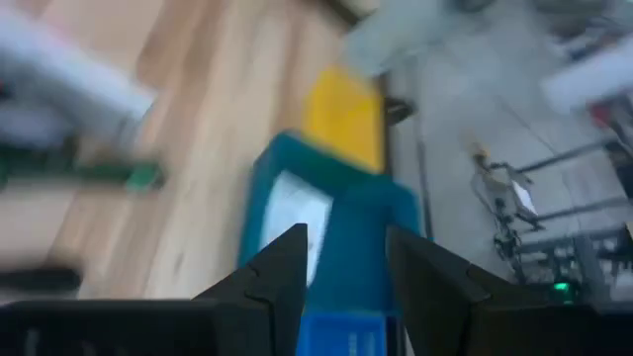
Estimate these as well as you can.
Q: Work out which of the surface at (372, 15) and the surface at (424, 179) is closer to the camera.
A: surface at (372, 15)
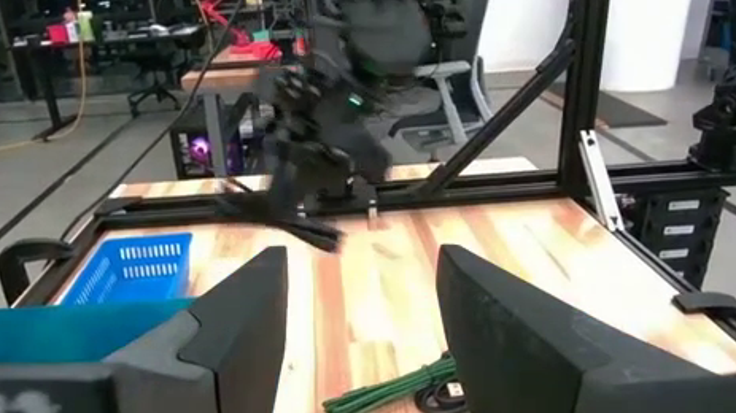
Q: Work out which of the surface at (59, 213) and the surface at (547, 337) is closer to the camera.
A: surface at (547, 337)
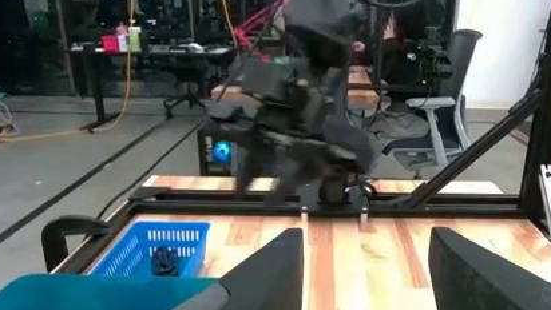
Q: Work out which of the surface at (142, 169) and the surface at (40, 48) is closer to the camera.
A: surface at (142, 169)
